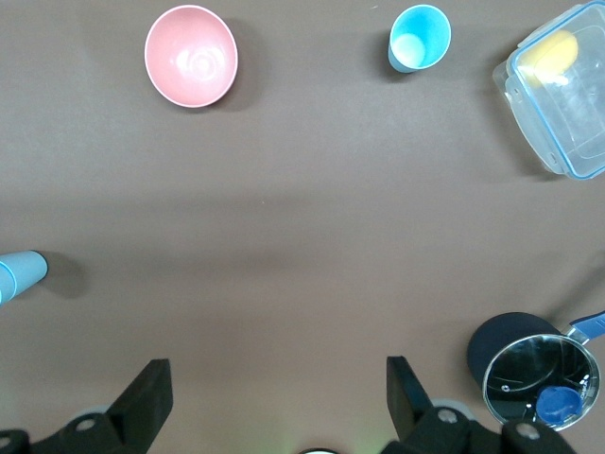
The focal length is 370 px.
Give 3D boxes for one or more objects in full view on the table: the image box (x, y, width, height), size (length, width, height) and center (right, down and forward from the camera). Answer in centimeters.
1. blue cup: [389, 5, 62, 68]; [8.5, 7.7, 5.8]; [15.5, -26.0, 51.2] cm
2. pink bowl: [145, 5, 93, 103]; [13.5, 12.5, 4.9]; [-15.8, -24.8, 54.2] cm

